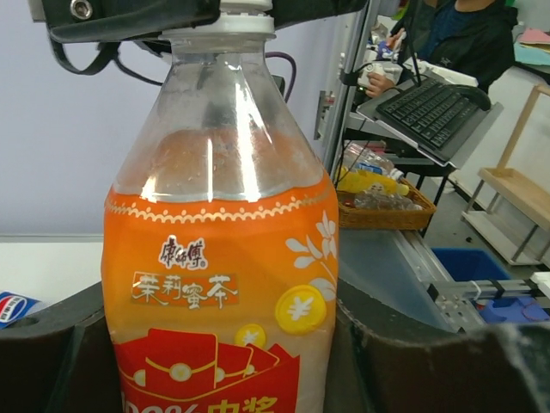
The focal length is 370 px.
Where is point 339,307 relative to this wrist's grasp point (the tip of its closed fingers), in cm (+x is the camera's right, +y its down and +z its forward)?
(3.3, 0.7, -5.1)

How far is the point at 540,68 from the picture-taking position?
7.315 ft

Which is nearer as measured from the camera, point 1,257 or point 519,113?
point 1,257

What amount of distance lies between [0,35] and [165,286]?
81.9cm

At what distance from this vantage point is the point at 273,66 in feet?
2.694

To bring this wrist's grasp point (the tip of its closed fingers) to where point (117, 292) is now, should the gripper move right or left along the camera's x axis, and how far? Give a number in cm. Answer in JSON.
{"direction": "left", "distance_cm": 1.8}

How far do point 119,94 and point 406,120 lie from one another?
558 mm

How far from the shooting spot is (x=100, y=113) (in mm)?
757

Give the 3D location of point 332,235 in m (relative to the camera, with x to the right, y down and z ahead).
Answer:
(0.014, 0.007, 0.095)

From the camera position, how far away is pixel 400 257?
95.4 cm

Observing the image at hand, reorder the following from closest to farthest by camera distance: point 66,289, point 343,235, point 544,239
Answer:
point 66,289 < point 343,235 < point 544,239

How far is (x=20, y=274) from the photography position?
0.730 meters

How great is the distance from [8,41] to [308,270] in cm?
82.8

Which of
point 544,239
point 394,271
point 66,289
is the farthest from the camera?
point 544,239

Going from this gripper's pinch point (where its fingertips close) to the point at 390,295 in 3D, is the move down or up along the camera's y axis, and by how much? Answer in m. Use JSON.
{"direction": "down", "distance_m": 0.179}

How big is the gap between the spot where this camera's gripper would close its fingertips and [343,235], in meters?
0.869

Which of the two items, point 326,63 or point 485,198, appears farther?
point 485,198

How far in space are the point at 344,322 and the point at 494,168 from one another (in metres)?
2.688

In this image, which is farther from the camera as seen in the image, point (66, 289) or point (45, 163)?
point (45, 163)

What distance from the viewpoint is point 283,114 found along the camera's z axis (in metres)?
0.094

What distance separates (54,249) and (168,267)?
87.3 centimetres

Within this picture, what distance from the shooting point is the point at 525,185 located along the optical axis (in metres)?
2.274

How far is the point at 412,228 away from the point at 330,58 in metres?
0.517

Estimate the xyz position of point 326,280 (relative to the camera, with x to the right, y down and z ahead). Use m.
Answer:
(0.012, 0.018, 0.089)

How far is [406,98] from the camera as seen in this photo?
2.327 feet

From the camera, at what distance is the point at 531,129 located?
2297mm

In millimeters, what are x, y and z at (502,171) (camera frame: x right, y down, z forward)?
(1396, -213, 2391)
